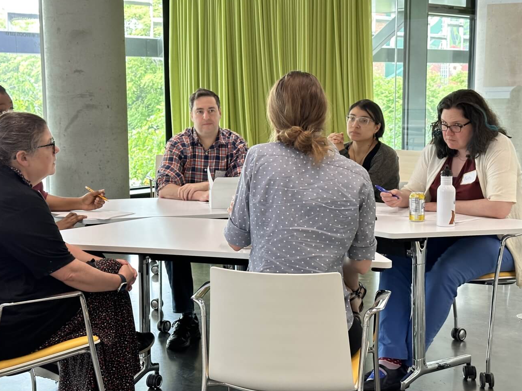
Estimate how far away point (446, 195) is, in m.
2.699
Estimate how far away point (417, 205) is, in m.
2.850
